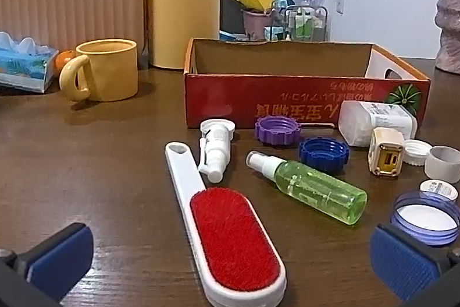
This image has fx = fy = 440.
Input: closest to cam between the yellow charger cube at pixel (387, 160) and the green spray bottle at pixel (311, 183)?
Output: the green spray bottle
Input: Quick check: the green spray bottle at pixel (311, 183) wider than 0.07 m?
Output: nope
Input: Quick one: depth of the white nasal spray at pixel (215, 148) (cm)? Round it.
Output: 45 cm
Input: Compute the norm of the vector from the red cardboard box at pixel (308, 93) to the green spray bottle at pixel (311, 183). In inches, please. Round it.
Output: 7 in
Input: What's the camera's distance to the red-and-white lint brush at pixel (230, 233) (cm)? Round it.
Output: 31 cm
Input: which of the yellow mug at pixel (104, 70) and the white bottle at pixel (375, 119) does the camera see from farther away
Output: the yellow mug
